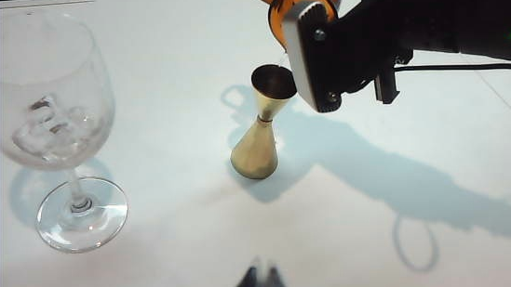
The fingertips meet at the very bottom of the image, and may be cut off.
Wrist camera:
* **left or right from the jaws to the jigger at [254, 159]:** left
* **the jigger at [254, 159] distance from viewpoint:** 0.438 m
